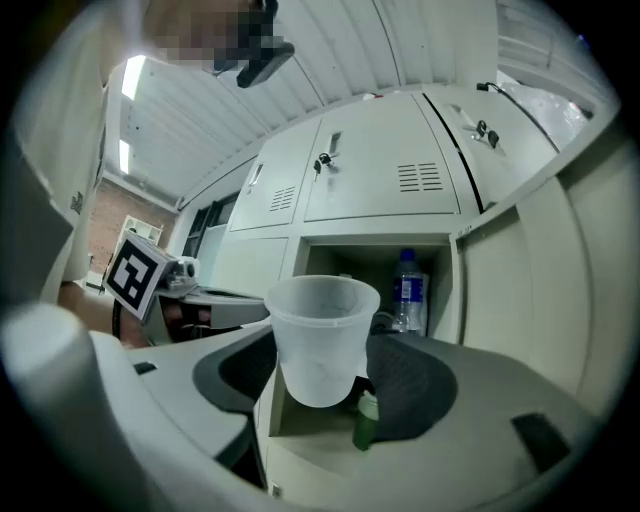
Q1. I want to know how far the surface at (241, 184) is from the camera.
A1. 2.053m

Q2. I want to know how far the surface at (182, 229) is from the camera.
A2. 2.708m

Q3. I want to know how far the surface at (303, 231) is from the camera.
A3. 0.280m

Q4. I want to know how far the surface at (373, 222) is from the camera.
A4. 0.222m

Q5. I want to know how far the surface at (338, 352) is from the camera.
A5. 0.064m

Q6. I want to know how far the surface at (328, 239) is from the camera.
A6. 0.261m

